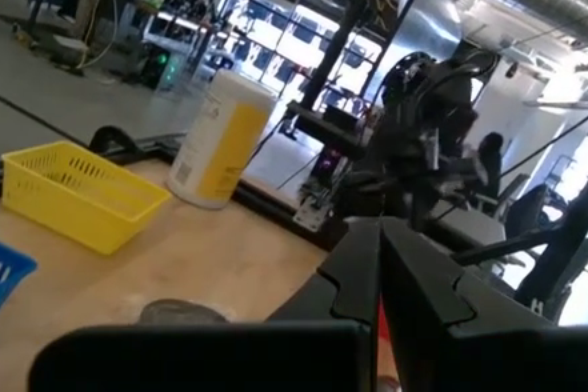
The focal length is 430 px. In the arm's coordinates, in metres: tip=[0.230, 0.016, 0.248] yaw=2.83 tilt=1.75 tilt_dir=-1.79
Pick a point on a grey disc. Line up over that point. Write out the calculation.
Grey disc: at (170, 311)
Spot straight below the gripper: below the image
Offset right in the image ≈ -0.074 m
Offset up in the image ≈ 0.296 m
Image right, in the arm's axes = (cos(yaw), sin(yaw)) = (cos(2.83), sin(2.83)) = (-0.952, 0.307)
Image up, in the arm's axes = (-sin(yaw), cos(yaw)) = (-0.307, -0.952)
Move = offset right × image right + offset up × image up = -0.074 × (-0.952, 0.307) + 0.296 × (-0.307, -0.952) = (-0.020, -0.305) m
Goal = tip + move = (0.230, 0.016) + (-0.020, -0.305) = (0.210, -0.289) m
Distance to move = √((-0.020)² + (-0.305)²) = 0.306 m
Lined up already (within 0.02 m)? 0.306 ≥ 0.02, so no
